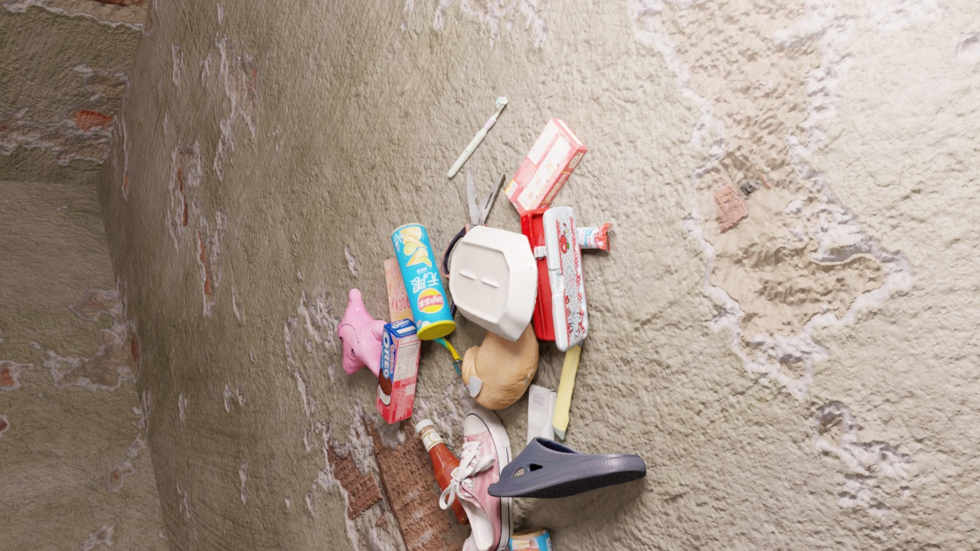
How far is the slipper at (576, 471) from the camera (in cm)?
103.3
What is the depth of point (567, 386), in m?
1.058
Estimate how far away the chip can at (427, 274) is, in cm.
128.8
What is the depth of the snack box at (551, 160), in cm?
108.9
